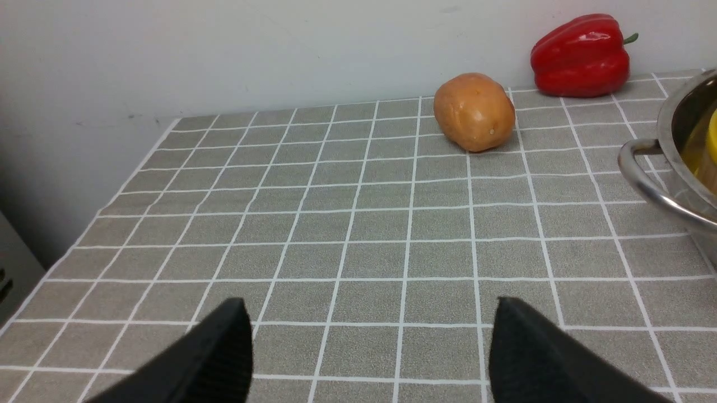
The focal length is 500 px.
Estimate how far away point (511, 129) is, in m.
0.44
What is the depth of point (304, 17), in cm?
53.1
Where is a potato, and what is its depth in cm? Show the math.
Location: (473, 111)
Endpoints: (456, 76), (492, 147)
Apparent size = √((492 - 456)² + (147 - 76)²) = 80 px
Real size ≈ 7.4 cm
Depth = focal length · real size / apparent size = 500 · 7.4 / 80 = 46.2 cm
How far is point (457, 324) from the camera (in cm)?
30.4
